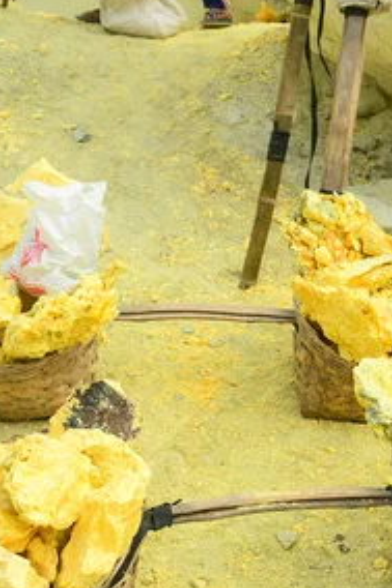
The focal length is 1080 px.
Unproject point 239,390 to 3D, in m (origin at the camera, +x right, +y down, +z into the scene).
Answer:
(0.11, 0.24, 2.69)

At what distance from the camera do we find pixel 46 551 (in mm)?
1722

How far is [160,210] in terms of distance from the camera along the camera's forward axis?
3.54 metres

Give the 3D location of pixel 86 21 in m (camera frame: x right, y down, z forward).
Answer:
(-0.51, -1.25, 4.88)

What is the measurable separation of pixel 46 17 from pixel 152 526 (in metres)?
3.33

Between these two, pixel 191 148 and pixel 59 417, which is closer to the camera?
pixel 59 417

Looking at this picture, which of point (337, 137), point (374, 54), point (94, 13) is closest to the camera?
point (337, 137)

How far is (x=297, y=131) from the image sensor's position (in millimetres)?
3760

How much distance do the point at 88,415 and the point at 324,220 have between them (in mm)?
872

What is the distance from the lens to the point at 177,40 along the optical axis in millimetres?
4607

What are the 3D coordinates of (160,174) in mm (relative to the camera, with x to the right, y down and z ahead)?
(-123, -413, 3715)

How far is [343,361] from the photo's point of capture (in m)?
2.39

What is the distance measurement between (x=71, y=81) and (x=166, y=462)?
2.20 m

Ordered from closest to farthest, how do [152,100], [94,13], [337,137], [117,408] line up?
[117,408]
[337,137]
[152,100]
[94,13]

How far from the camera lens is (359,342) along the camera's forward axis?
7.77 feet

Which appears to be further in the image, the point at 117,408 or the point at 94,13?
the point at 94,13

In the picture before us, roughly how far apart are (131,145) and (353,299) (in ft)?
5.58

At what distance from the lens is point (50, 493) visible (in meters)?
1.68

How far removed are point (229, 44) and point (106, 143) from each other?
0.87m

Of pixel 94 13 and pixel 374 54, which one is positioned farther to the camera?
pixel 94 13

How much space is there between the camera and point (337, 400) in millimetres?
2480

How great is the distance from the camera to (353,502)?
1.94 metres

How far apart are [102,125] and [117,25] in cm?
91
